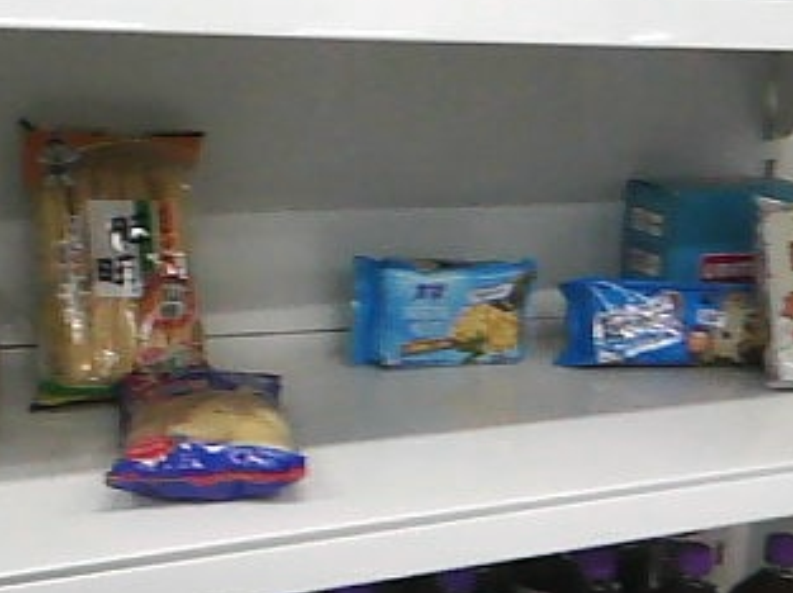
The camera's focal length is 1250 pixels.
Operator: I'm curious how wide the blue snack bag at [421, 310] is.
Robot: 8.6 cm
Operator: Estimate the camera's range to the blue snack bag at [421, 310].
Robot: 100.3 cm
